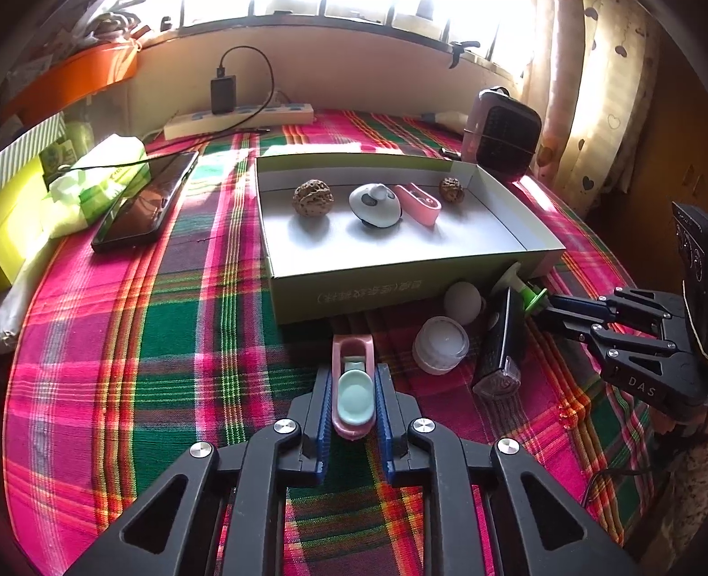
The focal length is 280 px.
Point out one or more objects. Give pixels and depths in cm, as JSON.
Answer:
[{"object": "green-walled cardboard tray", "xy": [397, 289], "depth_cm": 15.1}]

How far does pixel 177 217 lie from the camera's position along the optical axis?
198mm

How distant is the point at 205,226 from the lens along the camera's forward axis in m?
0.19

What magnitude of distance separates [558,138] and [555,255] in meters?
0.44

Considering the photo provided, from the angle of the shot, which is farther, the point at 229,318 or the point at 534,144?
the point at 534,144

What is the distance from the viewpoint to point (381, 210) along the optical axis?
0.21m

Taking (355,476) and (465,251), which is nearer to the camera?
(355,476)

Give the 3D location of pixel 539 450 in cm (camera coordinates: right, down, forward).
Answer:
(10.7, 9.1, 11.1)

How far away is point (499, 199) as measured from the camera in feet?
0.85

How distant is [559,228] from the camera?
0.31m

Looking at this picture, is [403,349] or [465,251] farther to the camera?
[465,251]

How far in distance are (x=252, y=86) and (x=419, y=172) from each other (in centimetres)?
41.2

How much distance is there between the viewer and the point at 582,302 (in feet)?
0.51

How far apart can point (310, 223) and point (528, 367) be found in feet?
0.61

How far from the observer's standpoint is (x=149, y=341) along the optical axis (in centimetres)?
12.4

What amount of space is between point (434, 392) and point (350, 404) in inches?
2.12

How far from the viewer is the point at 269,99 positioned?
354 millimetres

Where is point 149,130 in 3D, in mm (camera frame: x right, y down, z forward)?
(-417, -332, 382)
